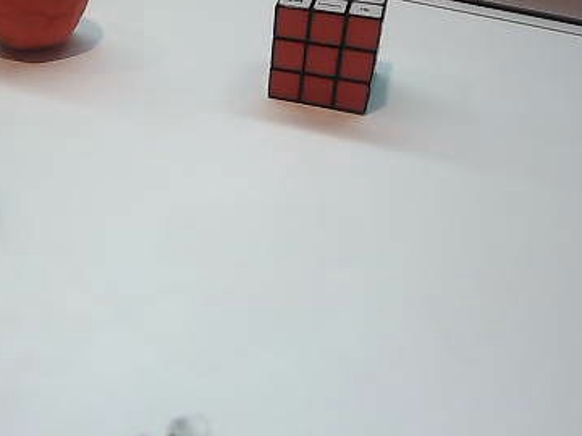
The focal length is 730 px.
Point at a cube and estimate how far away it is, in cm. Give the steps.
Position in the image: (330, 12)
Edges: (273, 31), (377, 48)
Apparent size = √((377 - 273)² + (48 - 31)²) = 105 px
Actual size ≈ 5.6 cm
Distance from the camera = focal length × actual size / apparent size = 730 × 5.6 / 105 = 38.9 cm
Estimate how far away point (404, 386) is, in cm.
26.3
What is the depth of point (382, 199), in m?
0.35
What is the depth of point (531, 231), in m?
0.34
